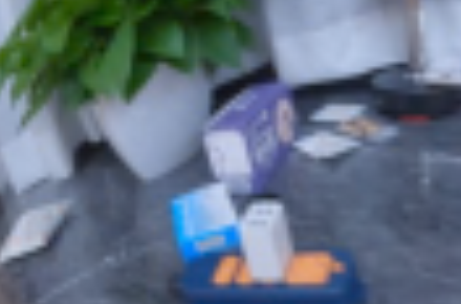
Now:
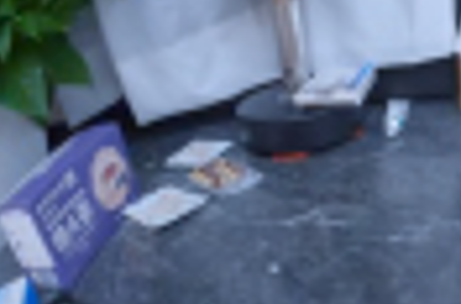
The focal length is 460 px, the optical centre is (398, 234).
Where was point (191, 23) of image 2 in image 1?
[335, 15]
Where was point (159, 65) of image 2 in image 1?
[308, 43]
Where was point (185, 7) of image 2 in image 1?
[332, 2]
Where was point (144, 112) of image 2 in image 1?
[289, 78]
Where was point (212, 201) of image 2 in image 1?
[363, 145]
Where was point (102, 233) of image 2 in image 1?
[279, 158]
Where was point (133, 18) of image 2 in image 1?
[292, 5]
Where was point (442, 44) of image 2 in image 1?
out of view
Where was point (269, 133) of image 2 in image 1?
[398, 102]
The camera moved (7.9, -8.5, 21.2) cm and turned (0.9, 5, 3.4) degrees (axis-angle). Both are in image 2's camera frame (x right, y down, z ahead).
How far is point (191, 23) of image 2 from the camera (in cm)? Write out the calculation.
Same point in image 1: (335, 15)
Lens distortion: too large to triangulate
Estimated depth ≈ 52.2 cm
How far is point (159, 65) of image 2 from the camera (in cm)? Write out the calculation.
Same point in image 1: (308, 43)
Lens distortion: too large to triangulate
Estimated depth ≈ 53.3 cm
